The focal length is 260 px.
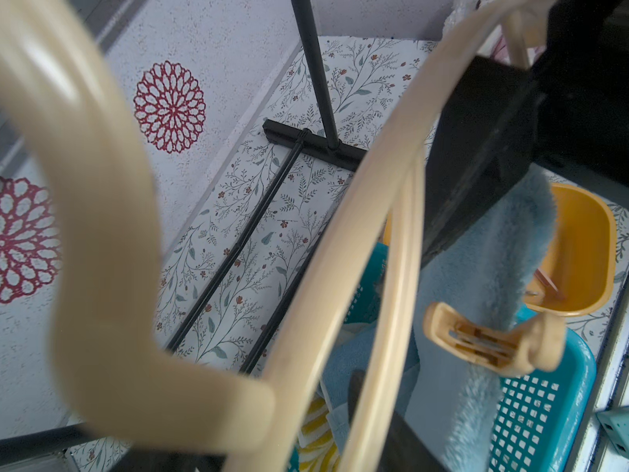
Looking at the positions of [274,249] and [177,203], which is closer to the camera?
[274,249]

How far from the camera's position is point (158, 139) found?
513 mm

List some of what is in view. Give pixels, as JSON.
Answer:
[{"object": "beige hanger", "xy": [103, 204]}]

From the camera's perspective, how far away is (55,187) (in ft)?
0.12

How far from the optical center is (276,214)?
561 millimetres

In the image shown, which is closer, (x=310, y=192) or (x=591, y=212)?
(x=591, y=212)

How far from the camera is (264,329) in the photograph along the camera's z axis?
463mm

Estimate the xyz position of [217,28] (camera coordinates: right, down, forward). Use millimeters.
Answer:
(-200, -399, 516)

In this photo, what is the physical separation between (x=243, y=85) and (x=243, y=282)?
0.44 m

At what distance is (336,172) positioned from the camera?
0.56 m

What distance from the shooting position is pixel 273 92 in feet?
2.27

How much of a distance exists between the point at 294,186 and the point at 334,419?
410 millimetres

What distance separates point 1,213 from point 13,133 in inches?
4.85

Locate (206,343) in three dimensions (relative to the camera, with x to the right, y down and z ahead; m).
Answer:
(-0.216, 0.199, 0.502)

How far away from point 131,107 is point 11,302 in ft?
1.33

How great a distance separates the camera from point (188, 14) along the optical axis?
46.3 cm

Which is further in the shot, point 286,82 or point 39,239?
point 286,82

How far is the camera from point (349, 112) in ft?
1.97
